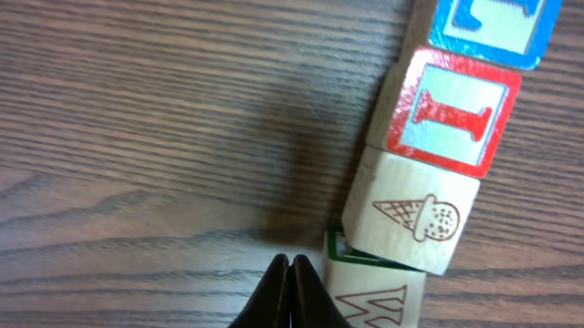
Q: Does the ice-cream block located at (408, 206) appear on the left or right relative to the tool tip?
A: right
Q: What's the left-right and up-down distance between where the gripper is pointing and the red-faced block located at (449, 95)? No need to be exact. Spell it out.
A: right: four centimetres; up: five centimetres
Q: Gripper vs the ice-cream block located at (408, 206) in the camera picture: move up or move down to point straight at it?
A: up
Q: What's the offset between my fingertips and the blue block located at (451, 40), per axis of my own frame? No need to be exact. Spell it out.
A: right: four centimetres; up: seven centimetres; forward: one centimetre
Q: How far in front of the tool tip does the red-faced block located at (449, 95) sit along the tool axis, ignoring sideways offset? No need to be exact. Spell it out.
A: one centimetre
